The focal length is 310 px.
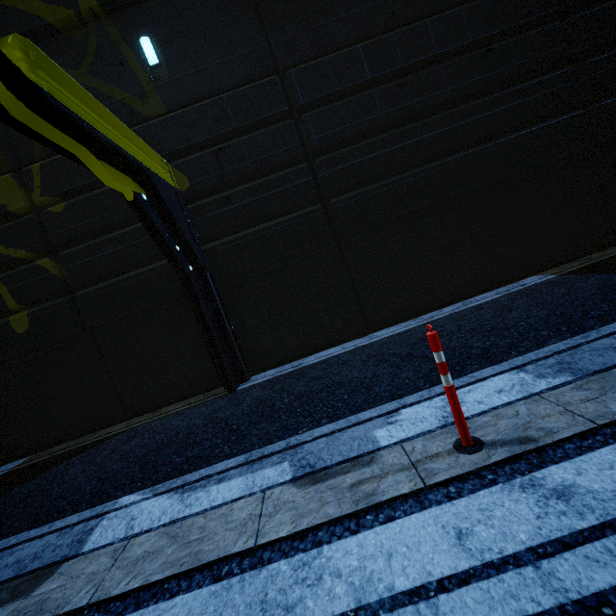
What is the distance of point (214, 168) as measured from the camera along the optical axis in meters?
6.59

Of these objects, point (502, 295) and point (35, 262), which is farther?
point (35, 262)

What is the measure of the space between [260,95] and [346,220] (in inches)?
124

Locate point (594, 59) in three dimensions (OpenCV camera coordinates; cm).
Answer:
(609, -529, 655)

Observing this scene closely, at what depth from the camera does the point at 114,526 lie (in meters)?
3.02

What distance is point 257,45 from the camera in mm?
6598

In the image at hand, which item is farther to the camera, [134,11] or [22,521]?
[134,11]

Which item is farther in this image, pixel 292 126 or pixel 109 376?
pixel 109 376

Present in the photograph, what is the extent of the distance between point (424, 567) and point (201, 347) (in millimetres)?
6318

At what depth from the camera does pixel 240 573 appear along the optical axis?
2016mm

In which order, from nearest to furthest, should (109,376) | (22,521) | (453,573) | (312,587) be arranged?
(453,573) < (312,587) < (22,521) < (109,376)

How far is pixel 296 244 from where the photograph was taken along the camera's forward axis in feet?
22.1

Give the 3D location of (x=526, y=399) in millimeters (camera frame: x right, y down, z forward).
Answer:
(1875, 787, 2637)

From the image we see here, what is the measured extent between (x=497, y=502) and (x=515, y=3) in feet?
30.7

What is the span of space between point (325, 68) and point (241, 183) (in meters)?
2.94

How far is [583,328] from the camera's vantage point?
3.59m

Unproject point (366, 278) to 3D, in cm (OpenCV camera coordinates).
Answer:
(133, -67, 705)

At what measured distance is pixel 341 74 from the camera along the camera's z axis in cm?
647

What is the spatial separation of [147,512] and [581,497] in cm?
351

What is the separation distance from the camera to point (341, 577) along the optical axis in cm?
172

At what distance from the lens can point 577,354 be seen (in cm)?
310

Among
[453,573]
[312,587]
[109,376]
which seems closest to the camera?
[453,573]

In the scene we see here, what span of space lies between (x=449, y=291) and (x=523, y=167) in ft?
10.0
